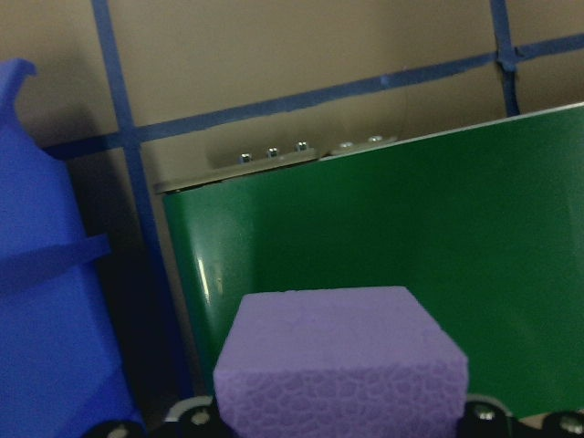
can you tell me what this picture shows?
a close-up of a purple block with a textured front in front of a flat green panel, with a bright blue plastic object on the left and a beige surface with blue lines behind.
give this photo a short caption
purple block over a green panel
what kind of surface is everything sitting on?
a beige surface with dark blue grid lines
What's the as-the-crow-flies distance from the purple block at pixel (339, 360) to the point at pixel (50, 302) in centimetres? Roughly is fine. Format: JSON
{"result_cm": 17}
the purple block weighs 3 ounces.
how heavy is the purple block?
3 ounces
